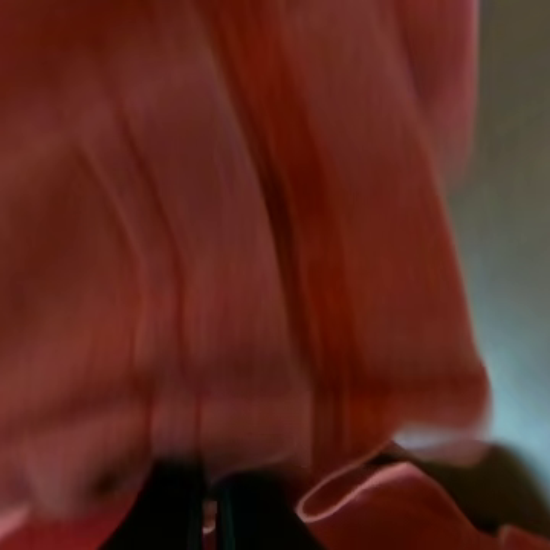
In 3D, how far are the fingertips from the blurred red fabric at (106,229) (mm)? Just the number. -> 47
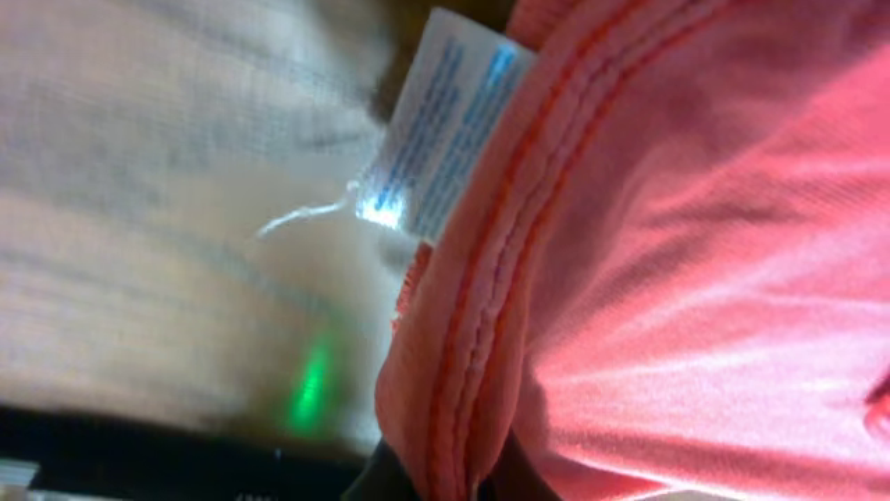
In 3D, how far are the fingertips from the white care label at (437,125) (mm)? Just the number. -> 59
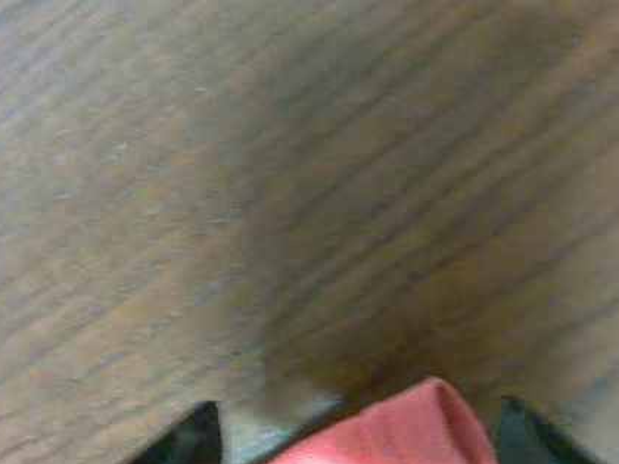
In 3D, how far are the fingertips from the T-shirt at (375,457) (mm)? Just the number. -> 13
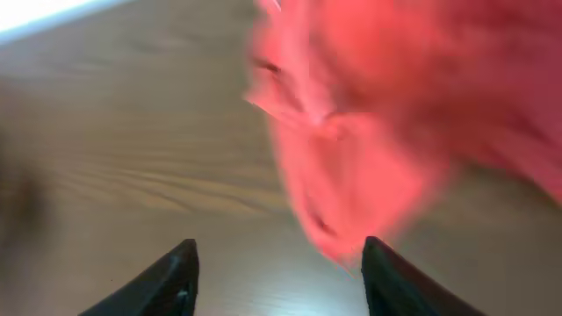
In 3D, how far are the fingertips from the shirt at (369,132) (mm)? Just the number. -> 196
